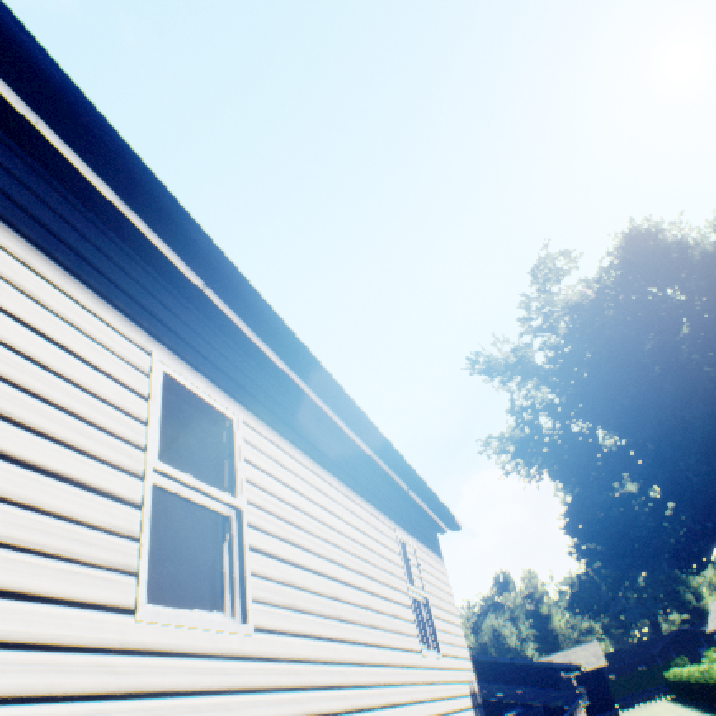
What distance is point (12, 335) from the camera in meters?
2.58

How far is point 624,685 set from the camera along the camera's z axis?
72.3m

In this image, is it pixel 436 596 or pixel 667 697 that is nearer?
pixel 436 596

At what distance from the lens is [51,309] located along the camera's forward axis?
2870 mm

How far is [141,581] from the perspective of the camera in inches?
109

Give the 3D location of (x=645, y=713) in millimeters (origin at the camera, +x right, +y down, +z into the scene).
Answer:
(26871, 32931, 47665)

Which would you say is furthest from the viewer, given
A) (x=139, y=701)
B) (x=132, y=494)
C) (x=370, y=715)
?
(x=370, y=715)

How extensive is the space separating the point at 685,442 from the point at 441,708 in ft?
105

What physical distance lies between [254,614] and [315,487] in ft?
5.93

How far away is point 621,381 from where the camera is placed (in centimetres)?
3057

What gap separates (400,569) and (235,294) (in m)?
4.57

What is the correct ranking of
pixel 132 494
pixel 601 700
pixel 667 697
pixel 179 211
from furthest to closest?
1. pixel 667 697
2. pixel 601 700
3. pixel 179 211
4. pixel 132 494

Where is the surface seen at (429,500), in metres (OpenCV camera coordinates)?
(1.26, 2.39, 8.95)

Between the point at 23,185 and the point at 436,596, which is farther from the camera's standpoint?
the point at 436,596

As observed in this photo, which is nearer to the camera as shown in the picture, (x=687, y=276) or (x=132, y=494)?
(x=132, y=494)

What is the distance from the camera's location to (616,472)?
30905 mm

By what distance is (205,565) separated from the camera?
11.7 m

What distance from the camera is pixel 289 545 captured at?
4.37m

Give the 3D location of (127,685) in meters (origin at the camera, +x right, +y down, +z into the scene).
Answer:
(-0.97, 1.41, 2.49)

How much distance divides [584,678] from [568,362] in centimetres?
3406

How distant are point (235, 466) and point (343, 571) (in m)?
1.91

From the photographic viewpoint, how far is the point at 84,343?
9.86 feet

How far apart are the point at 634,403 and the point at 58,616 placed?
3567 centimetres
